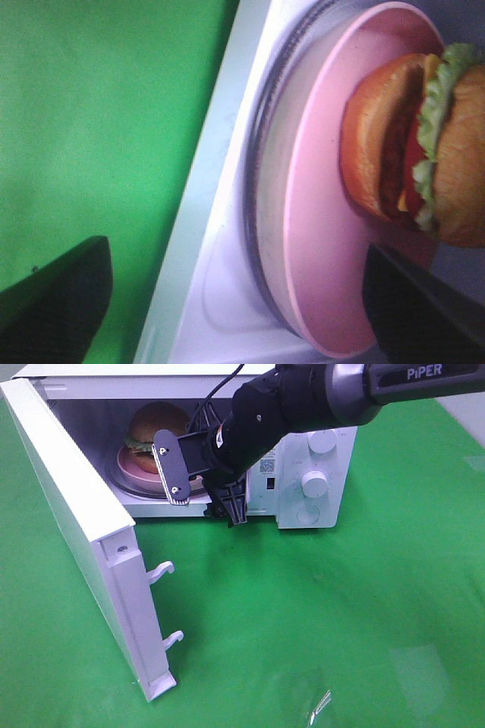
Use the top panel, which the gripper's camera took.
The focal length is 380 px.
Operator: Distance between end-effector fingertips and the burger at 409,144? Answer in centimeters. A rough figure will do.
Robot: 12 cm
